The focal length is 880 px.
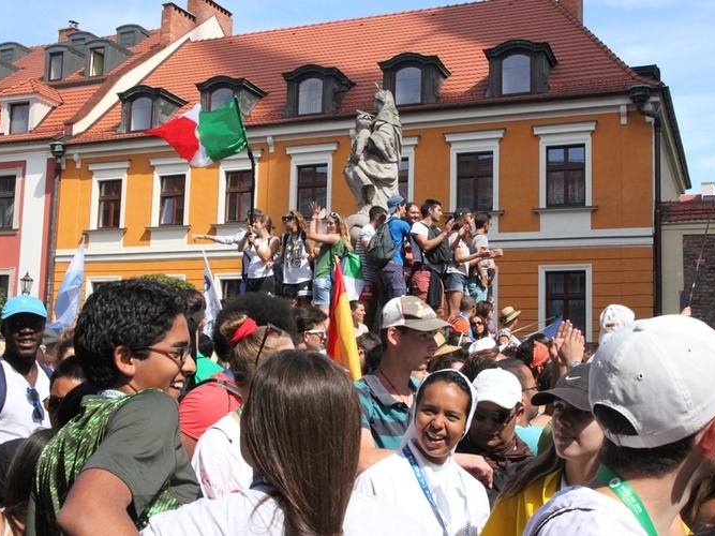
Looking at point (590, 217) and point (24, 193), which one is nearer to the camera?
point (590, 217)

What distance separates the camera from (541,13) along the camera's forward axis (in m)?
29.4

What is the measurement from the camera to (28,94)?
33.7 meters

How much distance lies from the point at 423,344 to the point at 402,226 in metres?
5.41

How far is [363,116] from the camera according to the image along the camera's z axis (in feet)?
39.7

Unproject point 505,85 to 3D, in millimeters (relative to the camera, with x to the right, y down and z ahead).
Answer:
(4441, -5487, 26327)

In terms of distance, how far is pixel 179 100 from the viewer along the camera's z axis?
31.6 m

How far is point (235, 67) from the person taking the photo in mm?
32967

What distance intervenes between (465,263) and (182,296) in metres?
8.11

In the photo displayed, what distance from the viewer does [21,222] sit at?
105 ft

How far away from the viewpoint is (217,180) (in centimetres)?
2970

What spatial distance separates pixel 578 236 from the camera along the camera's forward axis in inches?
977

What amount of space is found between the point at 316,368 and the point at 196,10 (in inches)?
1458

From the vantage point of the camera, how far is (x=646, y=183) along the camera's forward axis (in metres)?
24.3

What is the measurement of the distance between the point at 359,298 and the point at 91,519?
7795 mm

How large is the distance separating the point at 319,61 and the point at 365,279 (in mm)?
23006

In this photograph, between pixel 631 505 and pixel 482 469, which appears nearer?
pixel 631 505

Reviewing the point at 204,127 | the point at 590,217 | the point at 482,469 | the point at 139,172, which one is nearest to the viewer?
the point at 482,469

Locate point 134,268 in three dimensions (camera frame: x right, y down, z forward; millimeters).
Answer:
(-7710, 19, 30573)

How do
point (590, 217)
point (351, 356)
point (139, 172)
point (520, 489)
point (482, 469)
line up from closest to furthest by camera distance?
1. point (520, 489)
2. point (482, 469)
3. point (351, 356)
4. point (590, 217)
5. point (139, 172)

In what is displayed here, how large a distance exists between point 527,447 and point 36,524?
2.43 metres

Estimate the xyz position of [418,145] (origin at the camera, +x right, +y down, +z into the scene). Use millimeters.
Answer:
(1885, -3785, 27094)

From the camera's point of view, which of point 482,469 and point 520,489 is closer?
point 520,489
